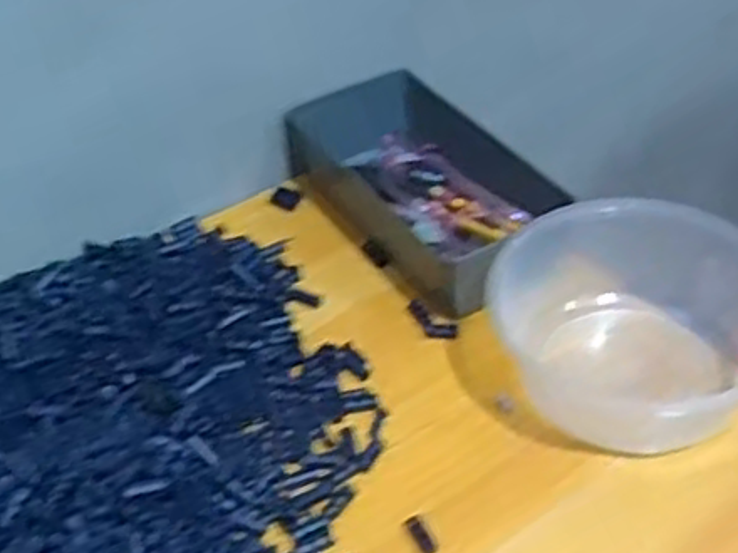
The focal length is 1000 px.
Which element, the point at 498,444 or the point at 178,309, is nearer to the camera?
the point at 498,444

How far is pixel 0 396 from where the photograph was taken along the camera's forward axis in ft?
1.655

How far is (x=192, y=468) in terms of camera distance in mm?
466

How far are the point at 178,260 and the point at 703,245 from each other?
29.1 centimetres

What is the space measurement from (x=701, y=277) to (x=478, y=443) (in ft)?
0.481

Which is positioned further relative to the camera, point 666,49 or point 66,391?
point 666,49

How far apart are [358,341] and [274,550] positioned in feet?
0.445

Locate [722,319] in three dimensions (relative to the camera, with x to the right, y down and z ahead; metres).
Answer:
(0.182, 0.022, 0.510)

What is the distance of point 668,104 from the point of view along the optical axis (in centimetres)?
104.0

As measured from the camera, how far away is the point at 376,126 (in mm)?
636

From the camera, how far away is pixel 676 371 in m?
0.511

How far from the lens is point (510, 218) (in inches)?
22.80

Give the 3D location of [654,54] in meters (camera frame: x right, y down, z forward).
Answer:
(0.292, -0.227, 1.016)

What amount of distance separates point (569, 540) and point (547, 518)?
0.014 metres

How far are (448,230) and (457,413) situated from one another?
128 mm

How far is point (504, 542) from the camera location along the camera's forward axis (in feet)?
1.468

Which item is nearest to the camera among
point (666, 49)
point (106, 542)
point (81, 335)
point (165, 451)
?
point (106, 542)

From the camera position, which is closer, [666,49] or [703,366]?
[703,366]

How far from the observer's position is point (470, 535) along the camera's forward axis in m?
0.450

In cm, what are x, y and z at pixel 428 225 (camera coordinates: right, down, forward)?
(3.5, -3.0, 58.5)

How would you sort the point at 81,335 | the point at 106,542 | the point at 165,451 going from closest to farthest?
the point at 106,542 < the point at 165,451 < the point at 81,335

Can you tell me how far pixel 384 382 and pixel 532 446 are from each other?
84mm

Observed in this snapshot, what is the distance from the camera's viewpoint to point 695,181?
3.489ft
